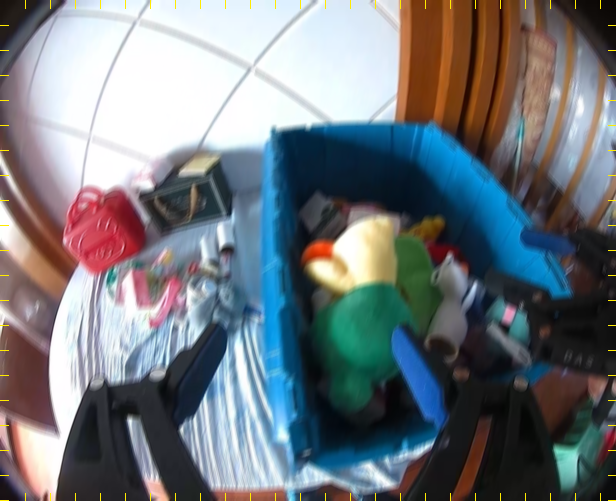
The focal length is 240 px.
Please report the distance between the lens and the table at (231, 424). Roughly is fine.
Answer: Maybe 0.38 metres.
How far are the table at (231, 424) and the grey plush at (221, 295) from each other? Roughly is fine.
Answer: My estimate is 0.28 metres.
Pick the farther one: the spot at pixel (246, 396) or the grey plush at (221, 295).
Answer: the grey plush at (221, 295)
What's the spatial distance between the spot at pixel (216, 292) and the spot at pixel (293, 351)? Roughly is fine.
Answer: It comes to 0.36 metres.
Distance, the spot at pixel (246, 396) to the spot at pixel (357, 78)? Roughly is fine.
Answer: About 0.90 metres.
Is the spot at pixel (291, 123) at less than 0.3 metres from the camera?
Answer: no
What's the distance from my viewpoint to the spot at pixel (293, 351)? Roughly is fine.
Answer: The spot at pixel (293, 351) sits about 0.18 metres away.
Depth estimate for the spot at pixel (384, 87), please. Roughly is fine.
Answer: 0.59 metres, roughly.
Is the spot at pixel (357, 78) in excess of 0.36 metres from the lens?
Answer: yes
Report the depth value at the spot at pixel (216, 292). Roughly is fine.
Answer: The camera is 0.49 metres from the spot at pixel (216, 292).
